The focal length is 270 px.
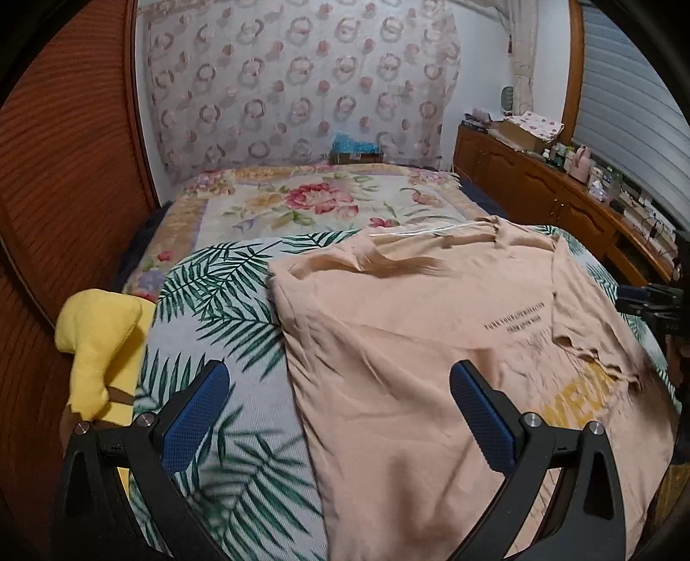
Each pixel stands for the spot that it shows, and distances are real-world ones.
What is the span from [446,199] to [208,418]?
1.214 meters

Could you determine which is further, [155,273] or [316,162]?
[316,162]

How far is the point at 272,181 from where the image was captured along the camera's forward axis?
1086 millimetres

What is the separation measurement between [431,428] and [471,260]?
0.661 feet

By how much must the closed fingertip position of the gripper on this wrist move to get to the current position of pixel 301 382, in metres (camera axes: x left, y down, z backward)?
(0.024, 0.025, -0.036)

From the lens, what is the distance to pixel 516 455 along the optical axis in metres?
0.052

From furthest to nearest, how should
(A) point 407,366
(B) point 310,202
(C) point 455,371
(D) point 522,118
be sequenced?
(D) point 522,118
(B) point 310,202
(A) point 407,366
(C) point 455,371

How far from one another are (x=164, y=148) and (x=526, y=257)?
7.111ft

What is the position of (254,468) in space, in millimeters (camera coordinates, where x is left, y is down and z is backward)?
(51, 109, -131)

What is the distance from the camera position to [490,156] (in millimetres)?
1528

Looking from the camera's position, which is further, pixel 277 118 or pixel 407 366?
pixel 277 118

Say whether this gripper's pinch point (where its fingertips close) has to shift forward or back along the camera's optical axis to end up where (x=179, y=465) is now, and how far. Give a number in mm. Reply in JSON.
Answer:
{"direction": "back", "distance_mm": 72}

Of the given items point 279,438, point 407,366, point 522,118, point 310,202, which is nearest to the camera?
point 279,438

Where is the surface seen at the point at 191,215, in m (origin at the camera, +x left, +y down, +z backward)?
(0.502, -0.257, -0.788)

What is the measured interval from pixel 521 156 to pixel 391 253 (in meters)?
1.696

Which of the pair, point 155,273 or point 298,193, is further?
point 298,193

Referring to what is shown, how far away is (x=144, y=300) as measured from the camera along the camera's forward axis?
36.5cm

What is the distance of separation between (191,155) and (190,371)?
78.24 inches

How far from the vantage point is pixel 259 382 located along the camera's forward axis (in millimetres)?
174

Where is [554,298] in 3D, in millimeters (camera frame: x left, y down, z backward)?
(-258, 10, -241)

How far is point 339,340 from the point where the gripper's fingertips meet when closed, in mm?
47

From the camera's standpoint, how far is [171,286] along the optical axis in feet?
0.775

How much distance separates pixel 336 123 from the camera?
1.648 meters

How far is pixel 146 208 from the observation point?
833 mm

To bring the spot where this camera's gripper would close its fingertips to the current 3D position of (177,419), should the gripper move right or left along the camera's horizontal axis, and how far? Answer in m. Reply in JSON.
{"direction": "left", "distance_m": 0.050}

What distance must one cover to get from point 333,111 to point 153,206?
1.371 meters

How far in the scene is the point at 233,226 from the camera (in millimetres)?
784
